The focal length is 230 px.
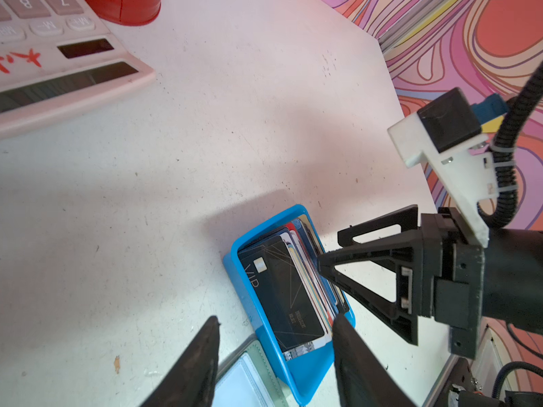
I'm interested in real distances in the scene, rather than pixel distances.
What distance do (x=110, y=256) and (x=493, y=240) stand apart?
257 mm

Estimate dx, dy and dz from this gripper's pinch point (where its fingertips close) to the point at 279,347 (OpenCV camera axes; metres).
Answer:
(0.004, 0.055, 0.082)

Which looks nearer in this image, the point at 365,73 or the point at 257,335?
the point at 257,335

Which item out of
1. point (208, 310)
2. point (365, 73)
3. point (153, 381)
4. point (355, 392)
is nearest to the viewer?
point (355, 392)

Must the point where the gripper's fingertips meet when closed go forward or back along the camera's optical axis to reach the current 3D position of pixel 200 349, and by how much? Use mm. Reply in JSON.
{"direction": "back", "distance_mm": 20}

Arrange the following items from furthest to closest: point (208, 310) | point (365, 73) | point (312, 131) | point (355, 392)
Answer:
point (365, 73), point (312, 131), point (208, 310), point (355, 392)

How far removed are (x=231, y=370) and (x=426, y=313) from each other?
14.8 centimetres

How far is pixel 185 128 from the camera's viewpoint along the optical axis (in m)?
0.222

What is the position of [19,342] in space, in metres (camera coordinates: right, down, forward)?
(-0.140, 0.072, 0.132)

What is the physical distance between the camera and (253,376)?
0.193 metres

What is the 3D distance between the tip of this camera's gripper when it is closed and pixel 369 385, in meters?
0.043

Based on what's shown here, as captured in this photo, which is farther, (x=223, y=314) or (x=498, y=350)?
(x=498, y=350)

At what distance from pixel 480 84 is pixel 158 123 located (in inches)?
27.79

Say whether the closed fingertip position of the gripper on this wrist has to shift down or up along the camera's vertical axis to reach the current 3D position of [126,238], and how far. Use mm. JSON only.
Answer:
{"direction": "up", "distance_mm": 25}

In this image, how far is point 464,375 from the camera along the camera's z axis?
1.309ft

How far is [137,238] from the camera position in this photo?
0.176 metres

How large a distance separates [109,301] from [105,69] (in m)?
0.151

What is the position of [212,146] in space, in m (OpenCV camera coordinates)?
(-0.059, -0.055, 0.234)

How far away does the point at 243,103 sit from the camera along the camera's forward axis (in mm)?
273

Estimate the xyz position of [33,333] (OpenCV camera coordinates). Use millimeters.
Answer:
(-137, 70, 135)

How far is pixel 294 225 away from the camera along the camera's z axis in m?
0.218

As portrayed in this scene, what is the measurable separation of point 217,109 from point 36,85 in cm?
13.9

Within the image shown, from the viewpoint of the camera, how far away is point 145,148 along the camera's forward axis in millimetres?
195

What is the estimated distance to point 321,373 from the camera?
0.199m

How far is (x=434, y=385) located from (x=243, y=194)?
416mm

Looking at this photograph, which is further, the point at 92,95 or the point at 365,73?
the point at 365,73

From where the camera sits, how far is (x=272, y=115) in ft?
0.974
